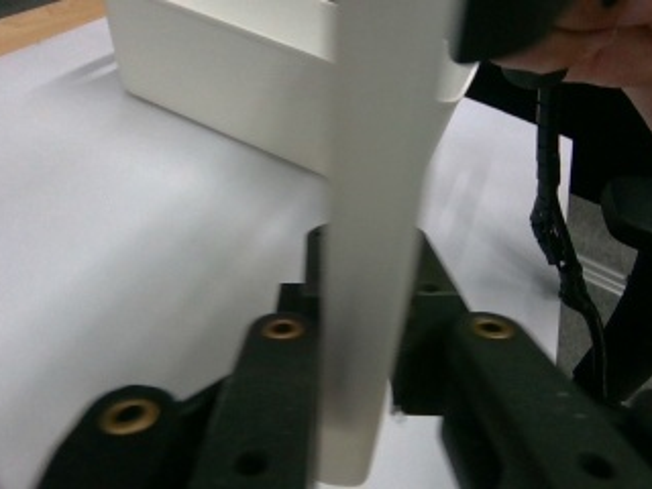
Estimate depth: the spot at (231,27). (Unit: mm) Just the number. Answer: 291
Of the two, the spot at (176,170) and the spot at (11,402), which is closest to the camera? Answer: spot at (11,402)
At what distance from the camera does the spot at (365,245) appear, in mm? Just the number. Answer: 63
